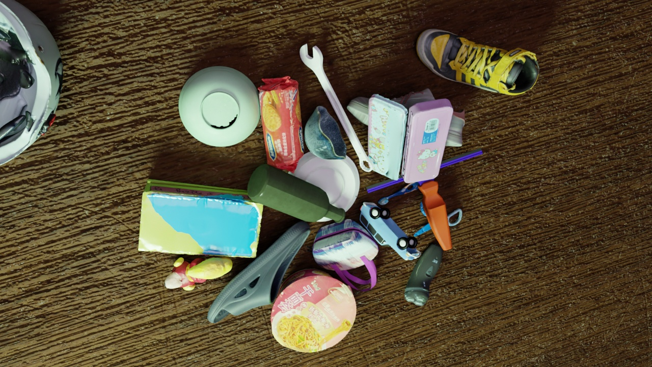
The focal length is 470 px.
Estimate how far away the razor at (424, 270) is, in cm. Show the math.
Edges: (434, 243), (413, 303)
Real size parallel to the image plane ≈ 14.2 cm
Size in pixels = √((434 - 413)² + (303 - 243)²) = 64 px
Distance = focal length × real size / size in pixels = 470 × 14.2 / 64 = 104.3 cm
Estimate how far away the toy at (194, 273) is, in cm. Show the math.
Edges: (164, 285), (232, 261)
Real size parallel to the image plane ≈ 14.0 cm
Size in pixels = √((232 - 164)² + (285 - 261)²) = 72 px
Distance = focal length × real size / size in pixels = 470 × 14.0 / 72 = 91.4 cm
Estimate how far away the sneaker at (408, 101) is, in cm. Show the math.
Edges: (349, 101), (462, 131)
Real size parallel to the image plane ≈ 22.6 cm
Size in pixels = √((462 - 349)² + (131 - 101)²) = 117 px
Distance = focal length × real size / size in pixels = 470 × 22.6 / 117 = 90.8 cm
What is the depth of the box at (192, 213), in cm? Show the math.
Edges: (140, 215), (260, 226)
Real size parallel to the image plane ≈ 23.0 cm
Size in pixels = √((260 - 140)² + (226 - 215)²) = 121 px
Distance = focal length × real size / size in pixels = 470 × 23.0 / 121 = 89.3 cm
